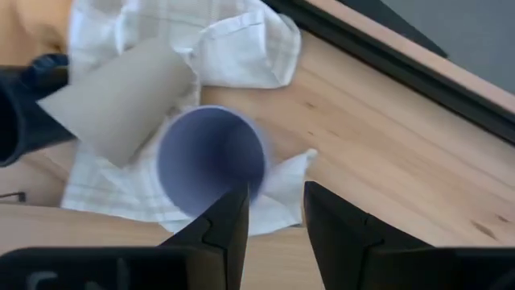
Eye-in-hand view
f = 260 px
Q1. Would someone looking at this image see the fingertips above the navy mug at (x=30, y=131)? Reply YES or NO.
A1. NO

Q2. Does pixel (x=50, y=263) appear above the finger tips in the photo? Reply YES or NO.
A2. NO

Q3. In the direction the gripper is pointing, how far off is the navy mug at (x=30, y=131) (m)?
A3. Roughly 0.136m

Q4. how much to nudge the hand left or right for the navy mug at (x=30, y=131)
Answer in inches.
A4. Left by 8.7in

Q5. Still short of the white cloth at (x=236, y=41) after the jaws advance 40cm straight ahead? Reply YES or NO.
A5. NO

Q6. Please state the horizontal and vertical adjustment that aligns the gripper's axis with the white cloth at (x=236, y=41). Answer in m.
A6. Left by 0.030m, then up by 0.063m

